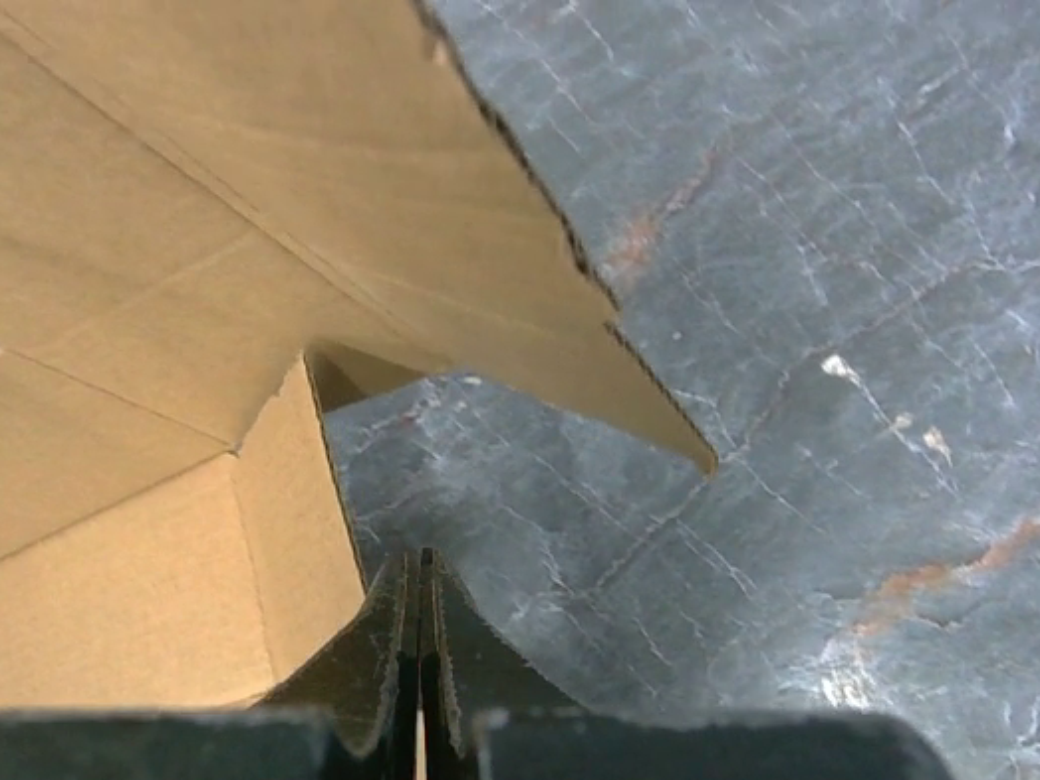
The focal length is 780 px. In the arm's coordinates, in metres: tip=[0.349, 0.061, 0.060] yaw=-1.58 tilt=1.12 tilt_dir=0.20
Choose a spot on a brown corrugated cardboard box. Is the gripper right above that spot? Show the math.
Brown corrugated cardboard box: at (197, 209)
Going straight down, the gripper lands at: (493, 585)
Gap right in the picture ≈ -0.011 m
Gap up in the picture ≈ 0.050 m
Picture right, in the arm's axes = (cos(yaw), sin(yaw)) = (cos(-1.58), sin(-1.58)) = (-0.009, -1.000)
Picture up, in the arm's axes = (-sin(yaw), cos(yaw)) = (1.000, -0.009)
Move = gap right · picture right + gap up · picture up = -0.011 · (-0.009, -1.000) + 0.050 · (1.000, -0.009) = (0.050, 0.011) m
New position = tip + move = (0.349, 0.061) + (0.050, 0.011) = (0.399, 0.072) m
Length of the move = √(0.050² + 0.011²) = 0.051 m
Lined up (within 0.02 m)? 0.051 ≥ 0.02, so no
